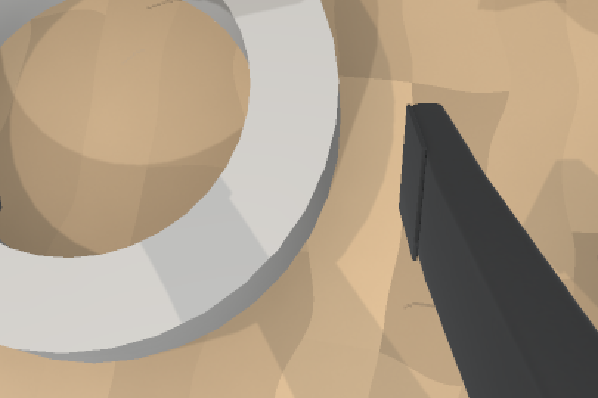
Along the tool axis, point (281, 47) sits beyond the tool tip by 54 mm.
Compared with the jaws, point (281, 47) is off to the right.
